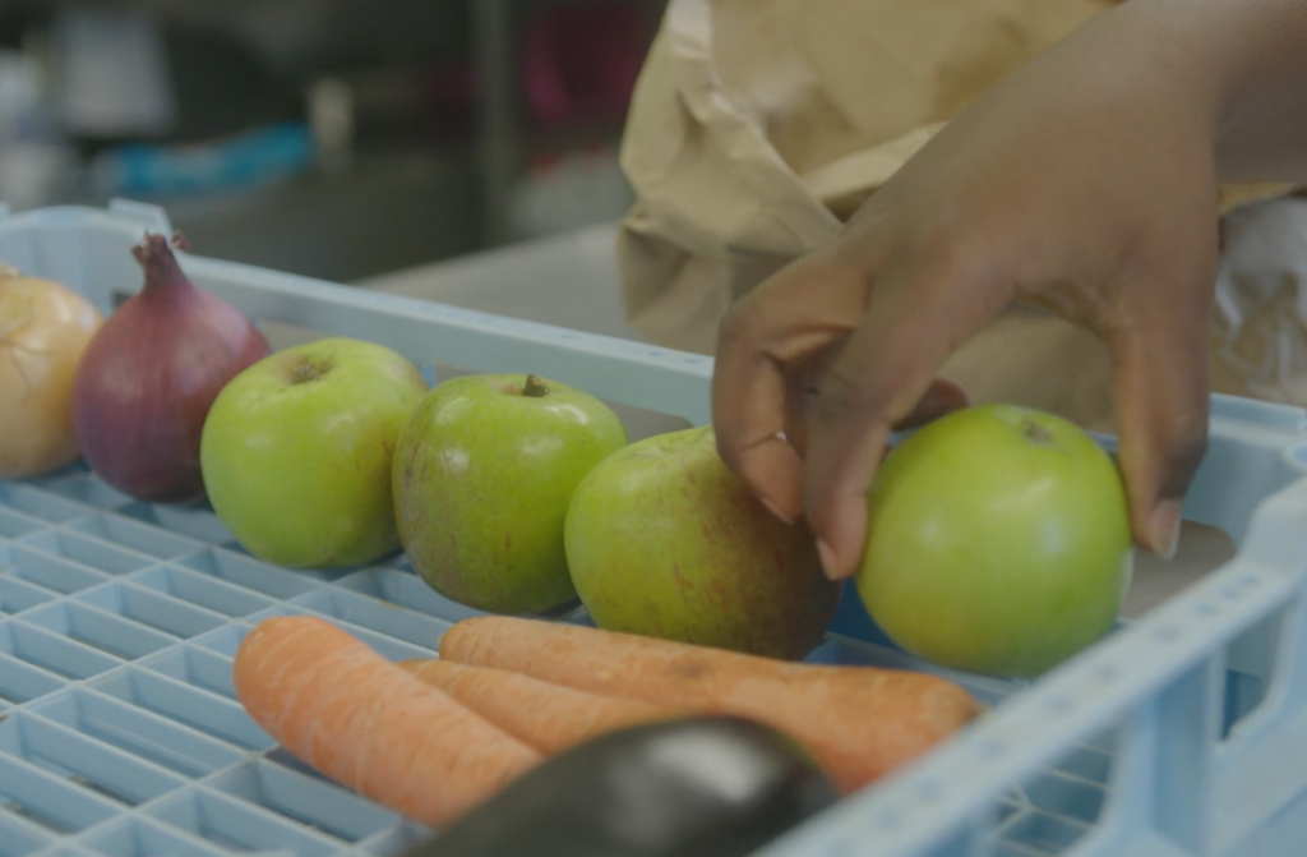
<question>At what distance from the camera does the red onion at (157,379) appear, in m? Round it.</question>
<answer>About 0.76 metres from the camera.</answer>
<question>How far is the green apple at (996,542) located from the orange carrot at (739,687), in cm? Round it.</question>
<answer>About 8 centimetres.</answer>
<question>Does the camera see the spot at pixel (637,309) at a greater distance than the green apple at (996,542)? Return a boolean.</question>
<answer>true</answer>
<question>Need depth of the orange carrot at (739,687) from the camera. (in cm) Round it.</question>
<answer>Looks like 58 centimetres.</answer>
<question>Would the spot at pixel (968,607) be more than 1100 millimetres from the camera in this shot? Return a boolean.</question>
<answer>false</answer>
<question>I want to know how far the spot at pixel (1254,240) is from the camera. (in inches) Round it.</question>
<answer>The depth is 30 inches.</answer>
